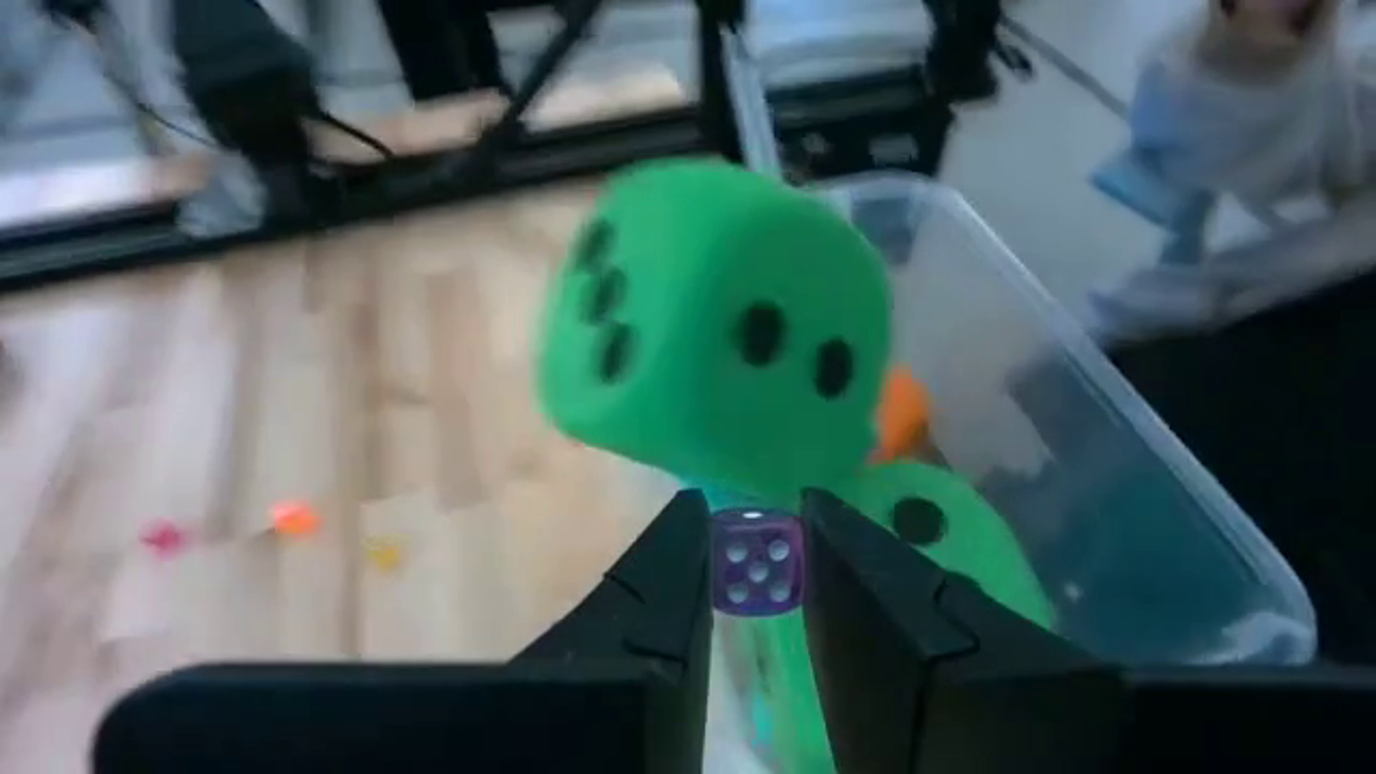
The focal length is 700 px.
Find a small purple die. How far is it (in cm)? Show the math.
Pixel: (757, 534)
Endpoints: (757, 508), (757, 615)
Span in the image = 615 - 508 = 107 px
True span: about 1.6 cm
Distance from the camera = focal length * true span / span in the image = 700 * 1.6 / 107 = 10.5 cm
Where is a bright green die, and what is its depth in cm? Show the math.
Pixel: (714, 351)
Endpoints: (684, 475), (758, 177)
Span in the image = sqrt((758 - 684)^2 + (475 - 177)^2) = 307 px
True span: about 7.6 cm
Distance from the camera = focal length * true span / span in the image = 700 * 7.6 / 307 = 17.3 cm
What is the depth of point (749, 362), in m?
0.168
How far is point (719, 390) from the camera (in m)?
0.165
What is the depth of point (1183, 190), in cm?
69.4
